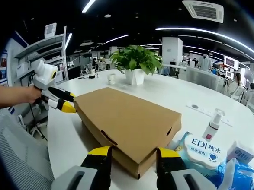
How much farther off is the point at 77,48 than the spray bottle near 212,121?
511.6 cm.
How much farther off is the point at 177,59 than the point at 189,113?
396.7 cm.
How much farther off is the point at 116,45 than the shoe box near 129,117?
590.0 cm.
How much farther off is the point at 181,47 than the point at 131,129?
418.4 cm.
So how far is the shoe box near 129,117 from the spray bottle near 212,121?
19.3 cm.
